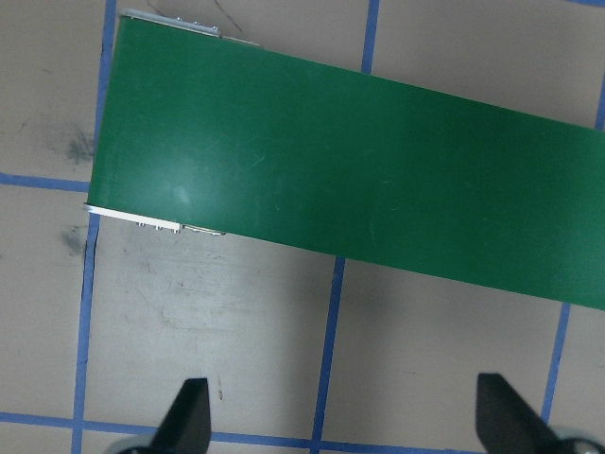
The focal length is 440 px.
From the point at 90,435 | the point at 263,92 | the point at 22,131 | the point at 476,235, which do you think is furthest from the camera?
the point at 90,435

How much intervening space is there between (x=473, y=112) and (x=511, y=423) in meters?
0.305

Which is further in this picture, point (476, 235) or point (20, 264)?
point (20, 264)

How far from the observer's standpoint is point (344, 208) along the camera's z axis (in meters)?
0.364

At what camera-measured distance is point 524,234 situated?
380mm

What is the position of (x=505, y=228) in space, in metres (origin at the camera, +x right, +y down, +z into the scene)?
(0.172, 0.002, 0.378)

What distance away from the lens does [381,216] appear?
1.204 ft

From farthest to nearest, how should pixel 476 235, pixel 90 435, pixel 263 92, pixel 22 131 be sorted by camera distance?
pixel 90 435
pixel 22 131
pixel 476 235
pixel 263 92

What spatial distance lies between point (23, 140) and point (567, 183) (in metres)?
0.495

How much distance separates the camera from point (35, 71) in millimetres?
403

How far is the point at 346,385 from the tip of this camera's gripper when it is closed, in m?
0.309

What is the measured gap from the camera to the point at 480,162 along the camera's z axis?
37.4 cm

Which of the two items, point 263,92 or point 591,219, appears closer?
point 263,92

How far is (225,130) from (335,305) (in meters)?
0.203

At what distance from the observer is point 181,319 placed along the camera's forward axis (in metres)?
0.432

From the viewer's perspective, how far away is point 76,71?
1.329ft

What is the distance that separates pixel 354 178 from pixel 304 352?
0.190 meters

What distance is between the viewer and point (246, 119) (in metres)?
0.353

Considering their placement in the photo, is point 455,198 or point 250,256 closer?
point 455,198

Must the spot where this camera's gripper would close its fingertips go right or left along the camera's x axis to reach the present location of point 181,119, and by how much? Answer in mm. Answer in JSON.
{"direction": "left", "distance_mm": 111}

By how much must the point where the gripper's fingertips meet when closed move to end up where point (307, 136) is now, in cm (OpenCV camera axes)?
(-1.1, -13.2, 19.8)

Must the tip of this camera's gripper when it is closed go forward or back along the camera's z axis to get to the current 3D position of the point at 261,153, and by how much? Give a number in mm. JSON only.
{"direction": "forward", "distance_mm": 196}

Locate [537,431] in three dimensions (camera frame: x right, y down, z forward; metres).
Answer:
(0.058, 0.052, 0.110)

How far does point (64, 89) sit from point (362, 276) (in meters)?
0.335

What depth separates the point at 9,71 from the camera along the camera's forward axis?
1.318ft

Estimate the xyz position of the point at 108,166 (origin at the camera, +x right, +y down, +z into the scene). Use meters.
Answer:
(-0.157, -0.047, 0.346)

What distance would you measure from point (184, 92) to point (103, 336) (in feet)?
0.825
